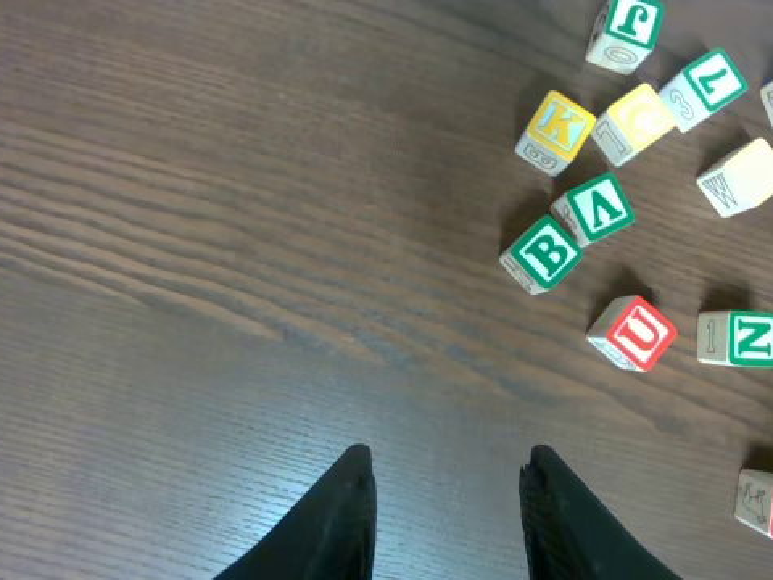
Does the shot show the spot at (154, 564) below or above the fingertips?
Below.

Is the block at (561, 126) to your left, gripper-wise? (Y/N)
N.

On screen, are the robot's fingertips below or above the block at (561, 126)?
Below.

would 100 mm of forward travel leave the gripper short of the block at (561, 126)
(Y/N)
Y.

